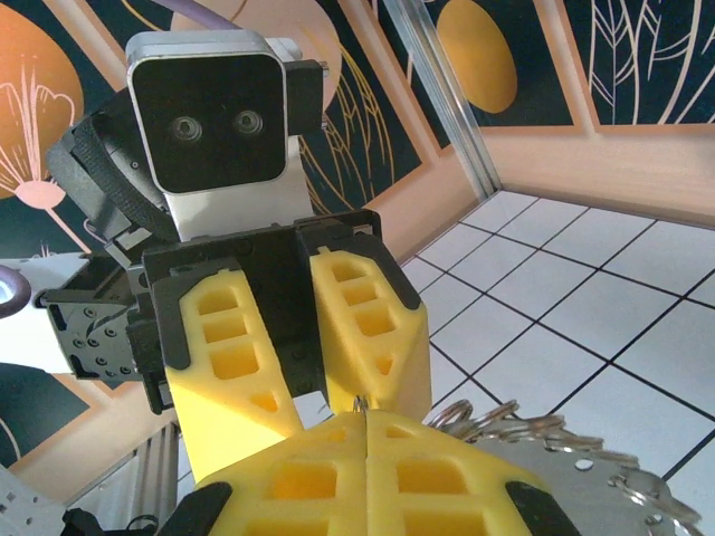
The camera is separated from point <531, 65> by 0.579 metres.
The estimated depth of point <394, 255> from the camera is 0.824 metres.
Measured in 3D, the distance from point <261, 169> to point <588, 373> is 0.391 metres.
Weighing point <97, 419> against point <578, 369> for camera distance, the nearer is point <578, 369>.
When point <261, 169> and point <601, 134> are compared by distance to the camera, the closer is point <261, 169>.
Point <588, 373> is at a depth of 0.419 metres.
